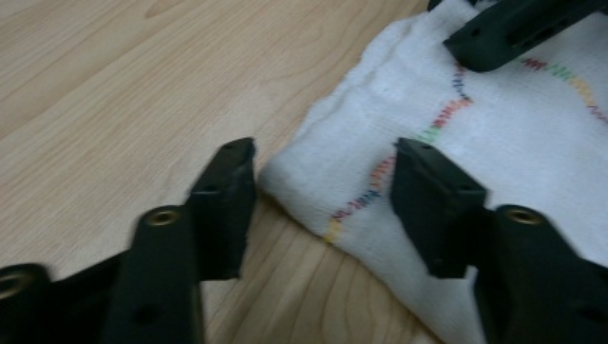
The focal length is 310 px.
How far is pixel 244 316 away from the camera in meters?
0.09

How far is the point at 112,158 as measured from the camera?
0.363ft

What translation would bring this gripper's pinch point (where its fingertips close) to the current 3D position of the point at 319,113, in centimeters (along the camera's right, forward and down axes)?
(-0.4, 0.2, -2.3)

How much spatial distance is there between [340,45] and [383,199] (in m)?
0.08

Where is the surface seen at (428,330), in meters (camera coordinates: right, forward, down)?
(0.036, 0.091, 0.047)

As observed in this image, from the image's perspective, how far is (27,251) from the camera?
0.319ft

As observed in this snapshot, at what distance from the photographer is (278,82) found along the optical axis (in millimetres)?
128

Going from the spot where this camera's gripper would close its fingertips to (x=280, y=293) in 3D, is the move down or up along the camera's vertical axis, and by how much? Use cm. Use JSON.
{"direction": "down", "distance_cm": 3.6}

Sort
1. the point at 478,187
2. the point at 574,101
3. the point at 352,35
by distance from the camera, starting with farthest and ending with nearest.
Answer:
the point at 352,35, the point at 574,101, the point at 478,187

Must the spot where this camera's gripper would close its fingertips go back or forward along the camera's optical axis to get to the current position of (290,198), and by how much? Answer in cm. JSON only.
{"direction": "back", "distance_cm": 1.8}

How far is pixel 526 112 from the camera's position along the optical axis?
0.11 meters

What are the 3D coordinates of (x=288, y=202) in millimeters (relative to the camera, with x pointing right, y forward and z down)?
(-5, 94, 9)

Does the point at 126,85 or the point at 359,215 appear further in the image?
the point at 126,85

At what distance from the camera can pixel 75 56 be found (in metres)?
0.13

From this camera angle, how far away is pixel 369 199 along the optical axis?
0.09 meters

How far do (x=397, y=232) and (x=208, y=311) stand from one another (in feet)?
0.20

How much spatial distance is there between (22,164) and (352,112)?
11.6cm

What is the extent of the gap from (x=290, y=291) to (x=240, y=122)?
64mm

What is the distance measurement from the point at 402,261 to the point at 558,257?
0.04 metres

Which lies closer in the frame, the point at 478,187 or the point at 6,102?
the point at 478,187

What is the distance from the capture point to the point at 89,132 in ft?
0.37

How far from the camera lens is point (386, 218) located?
9.1 centimetres

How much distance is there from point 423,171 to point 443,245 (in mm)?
18

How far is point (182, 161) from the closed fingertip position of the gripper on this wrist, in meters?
0.05

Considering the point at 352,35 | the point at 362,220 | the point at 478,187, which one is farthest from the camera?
the point at 352,35

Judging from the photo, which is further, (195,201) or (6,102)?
(6,102)

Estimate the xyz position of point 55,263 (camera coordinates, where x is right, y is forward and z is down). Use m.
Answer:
(-0.078, 0.097, 0.028)
